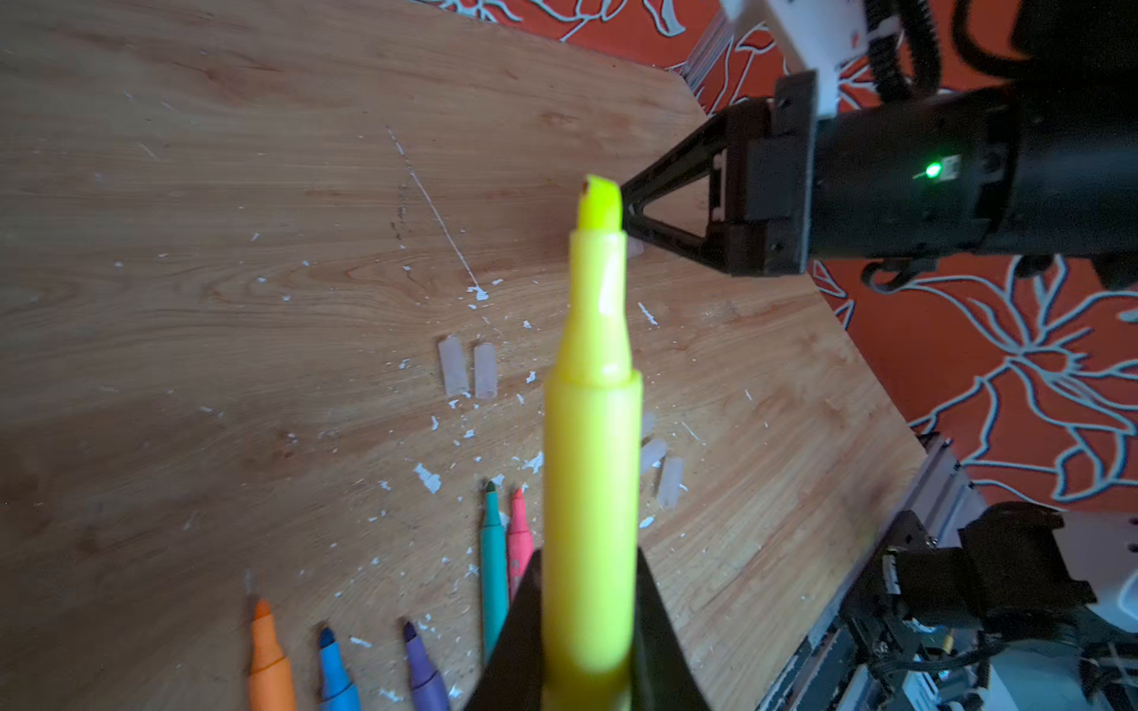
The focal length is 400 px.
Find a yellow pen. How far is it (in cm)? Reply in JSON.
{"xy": [594, 386], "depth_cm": 5.6}
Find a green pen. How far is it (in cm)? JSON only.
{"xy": [495, 593], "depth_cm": 23.0}
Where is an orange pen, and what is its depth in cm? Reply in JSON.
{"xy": [270, 672], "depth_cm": 17.6}
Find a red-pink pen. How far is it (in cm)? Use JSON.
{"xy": [519, 539], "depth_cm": 25.0}
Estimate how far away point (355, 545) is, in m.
0.220
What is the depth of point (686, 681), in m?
0.060
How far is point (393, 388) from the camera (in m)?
0.265
